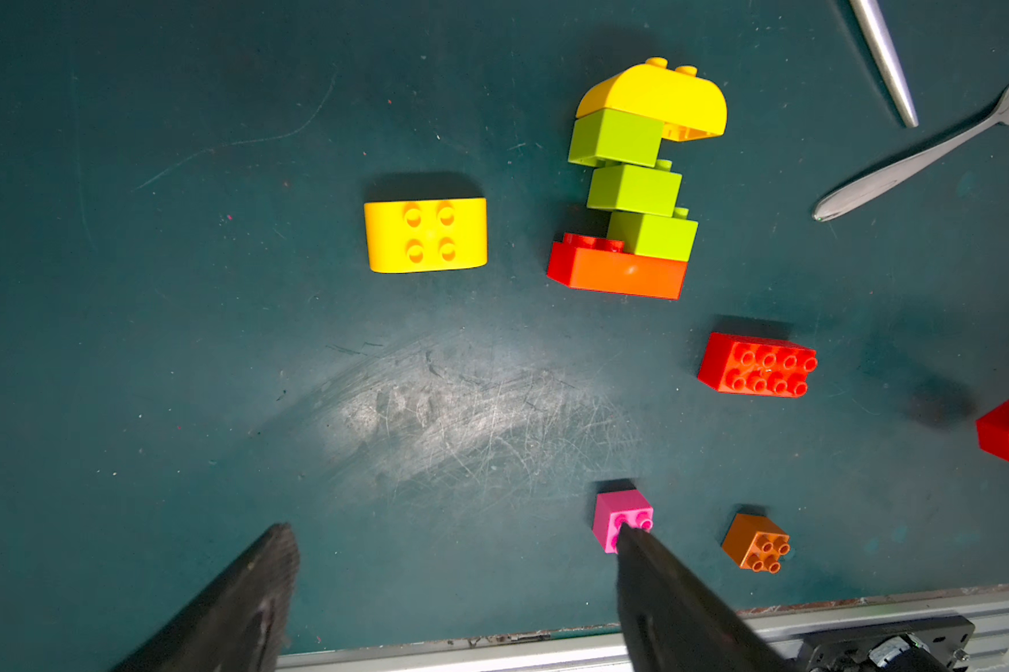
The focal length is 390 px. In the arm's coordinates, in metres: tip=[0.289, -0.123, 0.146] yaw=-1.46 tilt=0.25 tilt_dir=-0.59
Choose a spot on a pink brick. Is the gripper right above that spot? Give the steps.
Pink brick: at (621, 508)
Going straight down, the gripper lands at: (420, 356)
Error right in the image ≈ 0.131 m
Error up in the image ≈ -0.105 m
Image right, in the arm's axes = (cos(yaw), sin(yaw)) = (cos(-1.46), sin(-1.46)) = (0.111, -0.994)
Image up, in the arm's axes = (-sin(yaw), cos(yaw)) = (0.994, 0.111)
Move = error right × image right + error up × image up = 0.131 × (0.111, -0.994) + (-0.105) × (0.994, 0.111) = (-0.090, -0.142) m
Goal = tip + move = (0.289, -0.123) + (-0.090, -0.142) = (0.199, -0.265) m
Length of the move = √((-0.090)² + (-0.142)²) = 0.168 m
Lined up (within 0.02 m)? 0.168 ≥ 0.02, so no
